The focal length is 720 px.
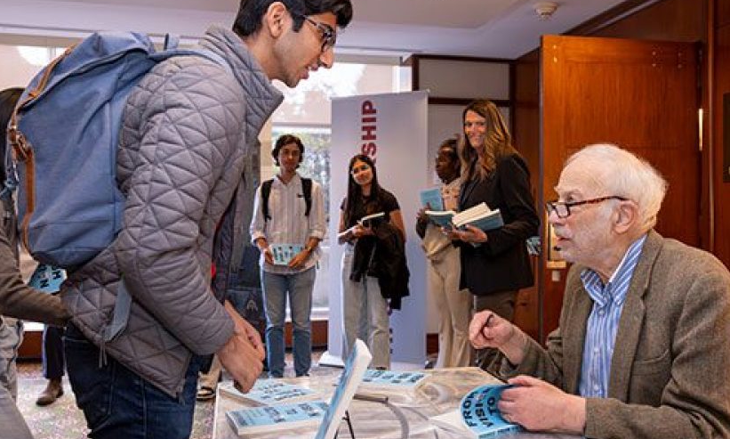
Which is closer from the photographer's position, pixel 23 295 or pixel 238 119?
pixel 238 119

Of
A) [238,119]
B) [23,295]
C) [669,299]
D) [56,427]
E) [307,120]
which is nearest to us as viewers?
[238,119]

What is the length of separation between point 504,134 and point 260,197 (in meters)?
1.88

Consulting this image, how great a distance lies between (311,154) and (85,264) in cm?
544

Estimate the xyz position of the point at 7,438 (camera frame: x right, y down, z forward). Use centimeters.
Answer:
(-83, 51, 171)

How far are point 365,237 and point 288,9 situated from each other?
11.2 ft

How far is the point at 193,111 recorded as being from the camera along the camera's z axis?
1104 mm

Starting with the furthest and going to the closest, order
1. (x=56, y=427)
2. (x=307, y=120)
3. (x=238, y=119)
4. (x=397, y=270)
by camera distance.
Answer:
(x=307, y=120)
(x=397, y=270)
(x=56, y=427)
(x=238, y=119)

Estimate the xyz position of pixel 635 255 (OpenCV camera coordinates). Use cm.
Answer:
(59, 8, 156)

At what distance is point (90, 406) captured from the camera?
124cm

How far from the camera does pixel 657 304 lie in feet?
4.68

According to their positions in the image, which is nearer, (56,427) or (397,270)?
(56,427)

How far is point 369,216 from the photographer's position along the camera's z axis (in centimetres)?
461

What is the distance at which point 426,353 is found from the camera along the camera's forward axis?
5.61 meters

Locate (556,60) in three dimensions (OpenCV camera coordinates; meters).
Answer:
(1.08, -0.90, 4.04)

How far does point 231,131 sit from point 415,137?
4.27 m

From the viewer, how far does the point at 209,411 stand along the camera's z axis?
4121 millimetres

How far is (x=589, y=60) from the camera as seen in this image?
412 cm

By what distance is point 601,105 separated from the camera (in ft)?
13.6

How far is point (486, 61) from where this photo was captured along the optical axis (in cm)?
639

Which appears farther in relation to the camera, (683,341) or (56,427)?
(56,427)

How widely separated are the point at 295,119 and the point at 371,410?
5.18m

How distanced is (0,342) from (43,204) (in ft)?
2.69
